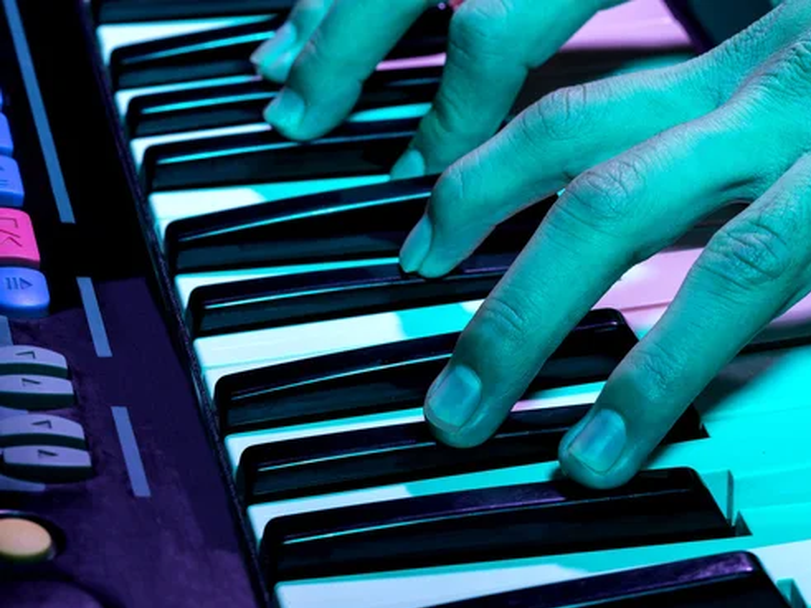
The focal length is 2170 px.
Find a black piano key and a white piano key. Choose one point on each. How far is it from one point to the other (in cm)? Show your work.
Black piano key: at (493, 524), depth ≈ 37.8 cm
White piano key: at (451, 318), depth ≈ 43.1 cm
Difference in the image plane ≈ 3.7 cm
Depth difference = 43.1 − 37.8 = 5.3 cm
Distance = √(difference in the image plane² + depth difference²) = √(3.7² + 5.3²) = 6.5 cm
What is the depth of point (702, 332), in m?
0.387
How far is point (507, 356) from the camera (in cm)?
39.6
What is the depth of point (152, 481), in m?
0.391
